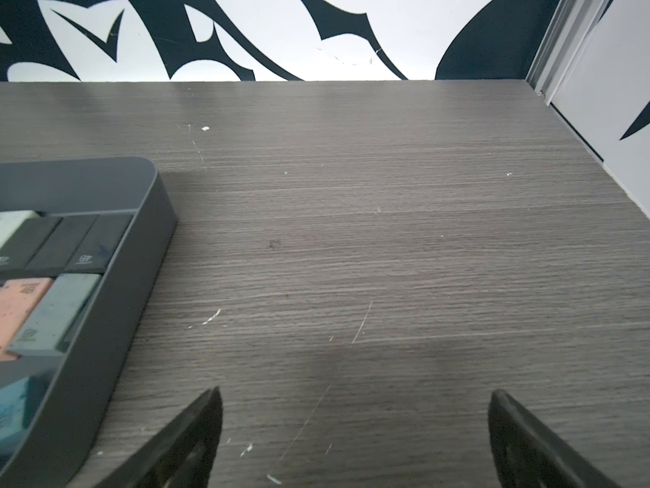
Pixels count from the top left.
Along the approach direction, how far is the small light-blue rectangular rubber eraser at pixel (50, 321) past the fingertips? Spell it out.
fifty-seven millimetres

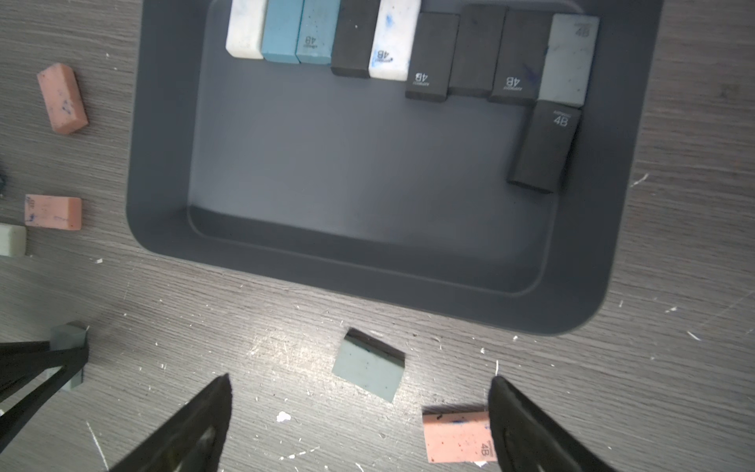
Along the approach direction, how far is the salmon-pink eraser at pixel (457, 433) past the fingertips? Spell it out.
thirty-six millimetres

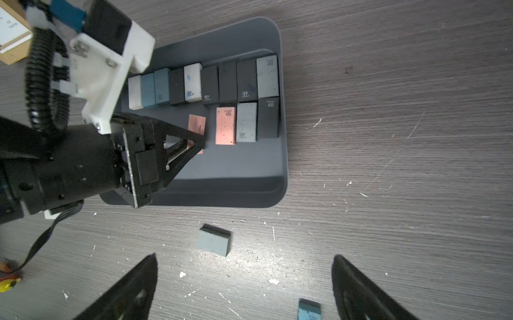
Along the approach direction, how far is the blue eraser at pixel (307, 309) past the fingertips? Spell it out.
fifty-three millimetres

